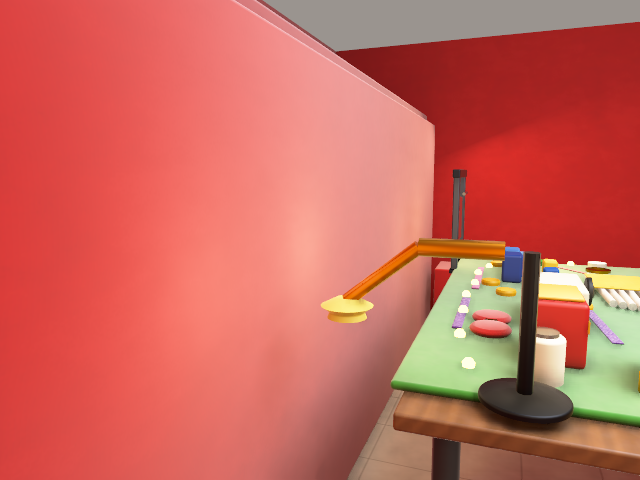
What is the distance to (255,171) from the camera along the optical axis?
1.07 m

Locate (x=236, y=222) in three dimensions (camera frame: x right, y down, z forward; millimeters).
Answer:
(-172, -36, 1008)

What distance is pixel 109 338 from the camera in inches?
27.37

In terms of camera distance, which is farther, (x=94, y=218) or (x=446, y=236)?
(x=446, y=236)

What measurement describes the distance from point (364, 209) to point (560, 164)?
231.6cm

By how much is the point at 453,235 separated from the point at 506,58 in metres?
1.94

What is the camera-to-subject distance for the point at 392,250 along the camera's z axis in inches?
95.03

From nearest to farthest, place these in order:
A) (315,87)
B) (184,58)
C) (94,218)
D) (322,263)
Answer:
(94,218) → (184,58) → (315,87) → (322,263)

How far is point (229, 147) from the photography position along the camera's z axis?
970mm

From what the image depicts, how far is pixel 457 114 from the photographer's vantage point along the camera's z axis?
3.76 m

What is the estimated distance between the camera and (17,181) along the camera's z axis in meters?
0.55

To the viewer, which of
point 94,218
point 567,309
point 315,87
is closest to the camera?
point 94,218

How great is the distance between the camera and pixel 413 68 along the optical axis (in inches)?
150.88

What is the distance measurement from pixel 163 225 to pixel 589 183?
3.50 metres

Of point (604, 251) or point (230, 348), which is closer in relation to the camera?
point (230, 348)

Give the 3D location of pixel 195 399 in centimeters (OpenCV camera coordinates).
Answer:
(-22.9, 29.4, 89.9)

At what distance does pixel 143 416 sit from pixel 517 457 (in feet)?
6.05

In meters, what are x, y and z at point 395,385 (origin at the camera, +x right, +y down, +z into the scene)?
(0.169, 0.326, 1.094)

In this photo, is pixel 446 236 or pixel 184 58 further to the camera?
pixel 446 236

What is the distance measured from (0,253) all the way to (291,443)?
997mm

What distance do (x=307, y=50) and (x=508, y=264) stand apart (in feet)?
4.15

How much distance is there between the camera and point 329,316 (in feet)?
3.61

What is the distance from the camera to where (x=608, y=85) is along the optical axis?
11.094ft
